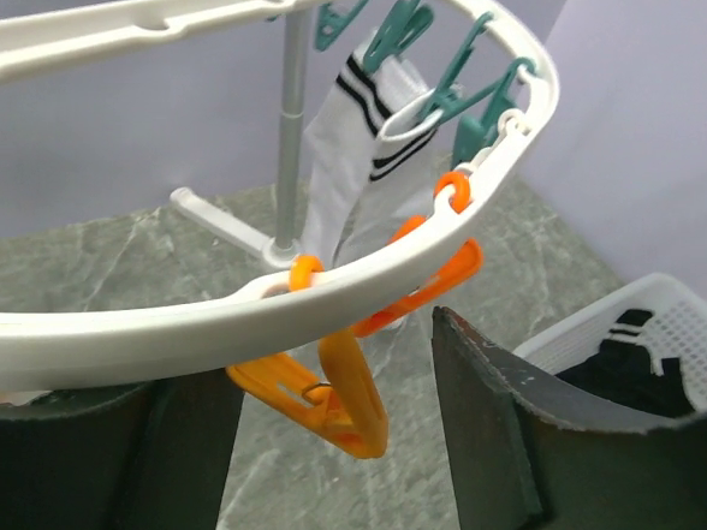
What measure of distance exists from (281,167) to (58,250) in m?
0.33

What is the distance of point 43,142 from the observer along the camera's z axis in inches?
21.96

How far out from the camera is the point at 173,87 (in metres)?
0.58

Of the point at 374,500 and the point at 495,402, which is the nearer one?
the point at 495,402

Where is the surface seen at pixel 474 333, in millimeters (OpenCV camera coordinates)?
(30, 17, 117)

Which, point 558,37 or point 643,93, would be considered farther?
point 558,37

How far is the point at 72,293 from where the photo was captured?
577mm

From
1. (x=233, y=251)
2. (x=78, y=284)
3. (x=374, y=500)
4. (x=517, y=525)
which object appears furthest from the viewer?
(x=233, y=251)

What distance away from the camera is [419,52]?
720 millimetres

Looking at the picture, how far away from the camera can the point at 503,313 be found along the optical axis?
0.69m

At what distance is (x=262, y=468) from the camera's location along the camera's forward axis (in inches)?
19.48

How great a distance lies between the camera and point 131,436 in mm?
72

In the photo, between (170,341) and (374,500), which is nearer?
(170,341)

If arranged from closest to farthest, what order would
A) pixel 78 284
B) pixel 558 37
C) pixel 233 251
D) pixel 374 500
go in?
pixel 374 500 < pixel 78 284 < pixel 233 251 < pixel 558 37

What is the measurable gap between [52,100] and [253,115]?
0.795ft

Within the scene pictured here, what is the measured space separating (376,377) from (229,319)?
51.9 centimetres

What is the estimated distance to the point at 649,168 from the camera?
72.9 centimetres

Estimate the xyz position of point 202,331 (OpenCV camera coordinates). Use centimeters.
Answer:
(-2.7, 1.2, 8.4)

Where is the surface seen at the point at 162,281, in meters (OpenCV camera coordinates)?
(-0.247, 0.022, 0.613)

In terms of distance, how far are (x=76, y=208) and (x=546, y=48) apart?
815 millimetres

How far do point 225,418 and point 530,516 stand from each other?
78 millimetres

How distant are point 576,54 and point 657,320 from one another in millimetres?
460

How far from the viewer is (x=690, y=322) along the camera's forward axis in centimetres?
64.6
